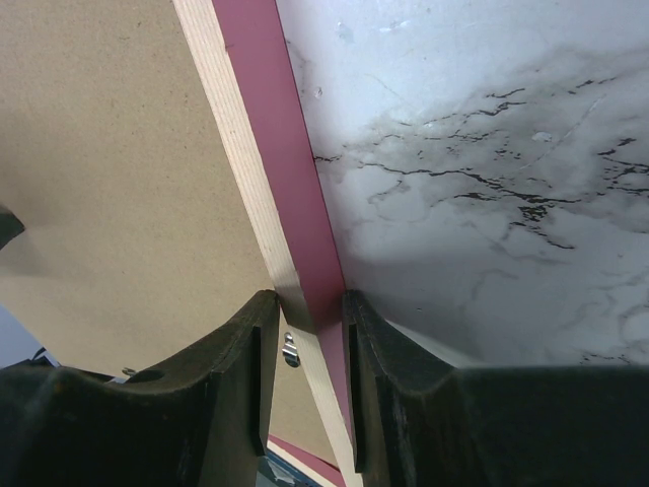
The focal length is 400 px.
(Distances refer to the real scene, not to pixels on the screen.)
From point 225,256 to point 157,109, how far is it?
6.2 cm

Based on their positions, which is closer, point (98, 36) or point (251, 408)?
point (251, 408)

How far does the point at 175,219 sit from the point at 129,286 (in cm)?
8.4

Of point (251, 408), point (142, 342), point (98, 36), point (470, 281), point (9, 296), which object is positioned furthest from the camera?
point (9, 296)

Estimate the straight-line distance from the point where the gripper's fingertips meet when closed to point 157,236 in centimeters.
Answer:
8.5

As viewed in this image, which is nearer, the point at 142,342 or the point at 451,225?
the point at 451,225

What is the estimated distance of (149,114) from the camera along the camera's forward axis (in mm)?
143

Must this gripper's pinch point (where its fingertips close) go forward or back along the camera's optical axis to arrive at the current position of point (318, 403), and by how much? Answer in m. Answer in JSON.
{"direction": "forward", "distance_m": 0.022}

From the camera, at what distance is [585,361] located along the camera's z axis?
104 mm

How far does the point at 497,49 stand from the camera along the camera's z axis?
0.079m

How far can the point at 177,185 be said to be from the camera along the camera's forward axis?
6.17 inches

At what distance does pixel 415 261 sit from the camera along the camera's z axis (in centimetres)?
12.3

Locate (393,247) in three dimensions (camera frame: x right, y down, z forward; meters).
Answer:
(0.021, 0.000, 0.125)

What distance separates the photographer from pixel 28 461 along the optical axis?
30mm

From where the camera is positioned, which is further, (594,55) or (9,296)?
(9,296)

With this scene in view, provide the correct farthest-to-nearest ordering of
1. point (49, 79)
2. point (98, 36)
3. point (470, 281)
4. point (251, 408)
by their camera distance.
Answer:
point (49, 79) → point (98, 36) → point (470, 281) → point (251, 408)

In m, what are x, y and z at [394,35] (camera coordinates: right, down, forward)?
(0.015, -0.048, 0.090)

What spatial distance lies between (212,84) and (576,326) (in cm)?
11.4

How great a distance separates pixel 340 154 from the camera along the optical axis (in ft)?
0.389

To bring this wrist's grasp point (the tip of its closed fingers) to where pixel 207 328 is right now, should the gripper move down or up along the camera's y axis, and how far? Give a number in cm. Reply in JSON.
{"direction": "down", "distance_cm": 2.5}

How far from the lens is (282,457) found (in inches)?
9.93

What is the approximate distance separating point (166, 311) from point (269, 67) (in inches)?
6.47

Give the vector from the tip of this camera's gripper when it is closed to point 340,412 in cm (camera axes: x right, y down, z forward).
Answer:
(1.1, 5.0, 1.6)

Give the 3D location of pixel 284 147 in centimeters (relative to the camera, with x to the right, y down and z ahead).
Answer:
(-1.3, -2.9, 11.7)

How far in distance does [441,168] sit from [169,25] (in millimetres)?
92

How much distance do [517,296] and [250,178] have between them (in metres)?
0.082

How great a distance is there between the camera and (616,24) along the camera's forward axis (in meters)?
0.066
